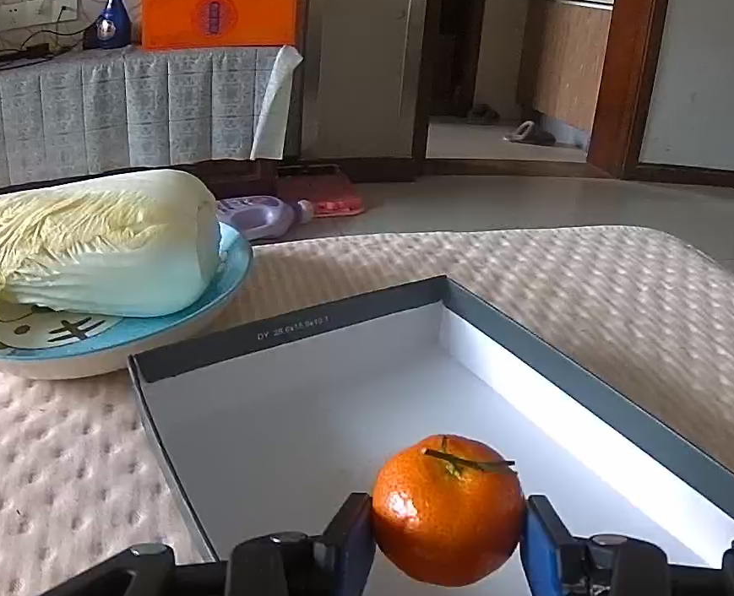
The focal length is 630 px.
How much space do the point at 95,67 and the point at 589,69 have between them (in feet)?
7.43

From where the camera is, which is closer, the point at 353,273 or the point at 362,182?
the point at 353,273

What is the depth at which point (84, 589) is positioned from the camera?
8.2 cm

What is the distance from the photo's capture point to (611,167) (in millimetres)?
2570

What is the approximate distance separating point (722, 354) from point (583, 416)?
0.17 meters

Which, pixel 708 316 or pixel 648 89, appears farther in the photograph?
pixel 648 89

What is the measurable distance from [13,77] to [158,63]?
39.3 cm

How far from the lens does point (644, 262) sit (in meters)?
0.49

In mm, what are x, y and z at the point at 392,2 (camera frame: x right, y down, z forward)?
(58, -974, 1918)

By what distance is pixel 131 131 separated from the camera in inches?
60.26

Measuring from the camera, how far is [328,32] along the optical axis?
1.91 metres

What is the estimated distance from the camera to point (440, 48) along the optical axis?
10.628 feet

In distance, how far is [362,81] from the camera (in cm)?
201.9

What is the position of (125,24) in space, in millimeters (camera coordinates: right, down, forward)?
(-718, -800, 1627)

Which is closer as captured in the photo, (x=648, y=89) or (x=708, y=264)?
(x=708, y=264)

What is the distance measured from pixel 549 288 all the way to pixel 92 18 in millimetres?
1827

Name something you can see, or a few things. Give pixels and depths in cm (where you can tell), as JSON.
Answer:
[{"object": "cabbage", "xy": [80, 242], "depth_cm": 32.4}, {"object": "tray", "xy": [702, 464], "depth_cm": 21.1}, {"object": "light-blue plate", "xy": [29, 348]}, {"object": "tangerine", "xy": [448, 509], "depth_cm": 12.7}, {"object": "box", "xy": [621, 415], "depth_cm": 24.6}]

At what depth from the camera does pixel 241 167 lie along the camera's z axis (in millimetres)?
1662
